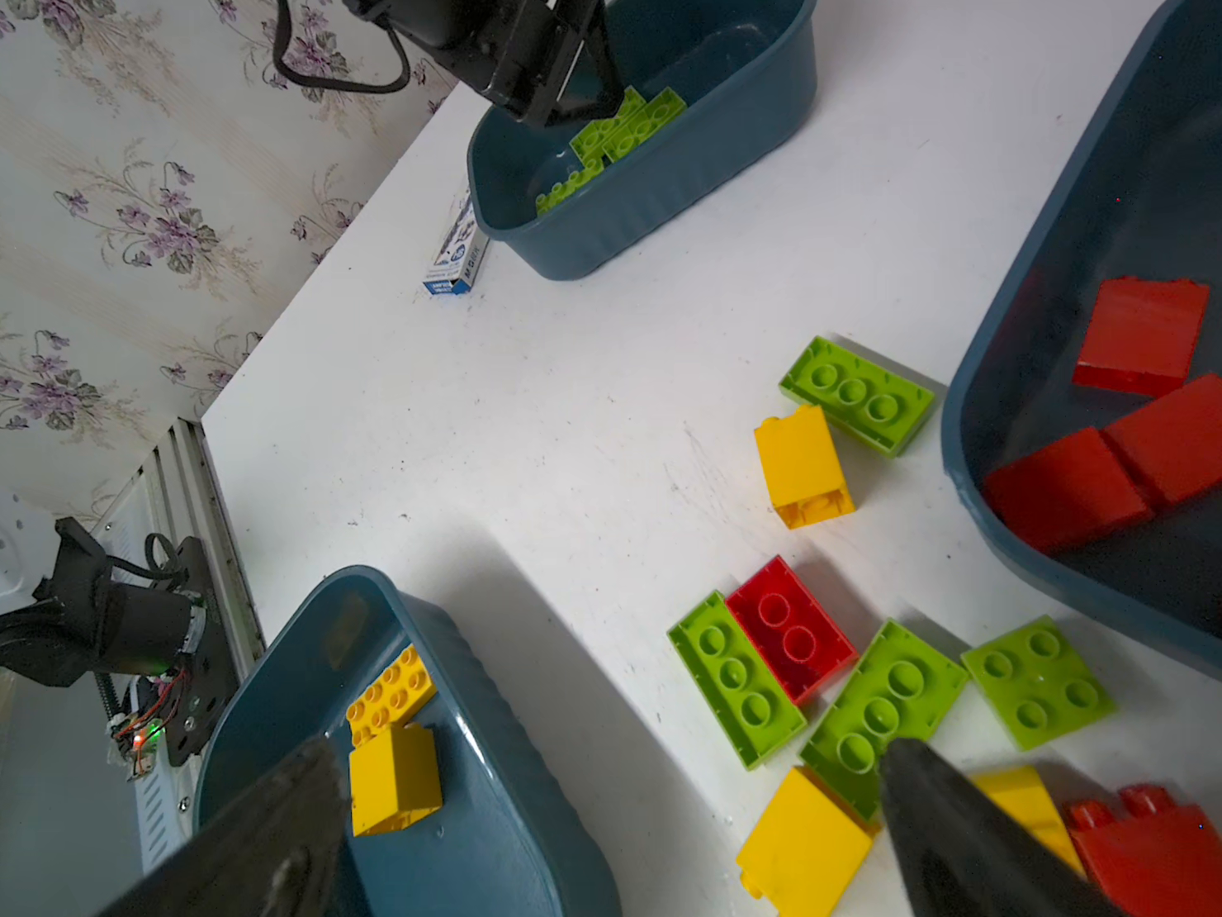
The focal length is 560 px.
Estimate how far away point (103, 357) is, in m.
0.615
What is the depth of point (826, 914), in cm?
18.3
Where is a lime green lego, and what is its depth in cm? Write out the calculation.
Position in the image: (873, 402)
Opposite edges: (798, 360), (918, 429)
Span in pixels = sqrt((918 - 798)**2 + (429 - 360)**2) = 138 px
Real span ~ 6.6 cm
Depth = focal length * real span / span in pixels = 560 * 6.6 / 138 = 26.8 cm
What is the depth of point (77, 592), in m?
0.383
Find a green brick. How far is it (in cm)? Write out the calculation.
Position in the image: (758, 715)
Opposite edges: (706, 699), (761, 661)
Span in pixels = sqrt((761 - 706)**2 + (699 - 661)**2) = 67 px
Real span ~ 2.9 cm
Depth = focal length * real span / span in pixels = 560 * 2.9 / 67 = 24.2 cm
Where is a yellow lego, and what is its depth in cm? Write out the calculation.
Position in the image: (807, 488)
Opposite edges: (785, 419), (818, 521)
Span in pixels = sqrt((818 - 785)**2 + (521 - 419)**2) = 107 px
Real span ~ 4.8 cm
Depth = focal length * real span / span in pixels = 560 * 4.8 / 107 = 25.1 cm
